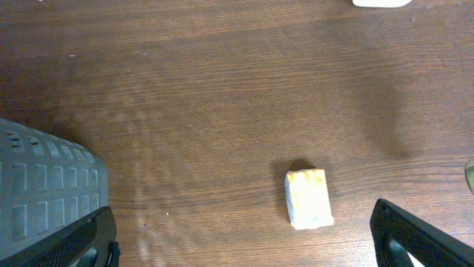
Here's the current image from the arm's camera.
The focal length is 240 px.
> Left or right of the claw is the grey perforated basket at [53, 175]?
Left.
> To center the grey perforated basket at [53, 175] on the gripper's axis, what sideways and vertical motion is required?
Left: 18.6 centimetres / down: 7.1 centimetres.
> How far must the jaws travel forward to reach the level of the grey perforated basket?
12.6 centimetres.
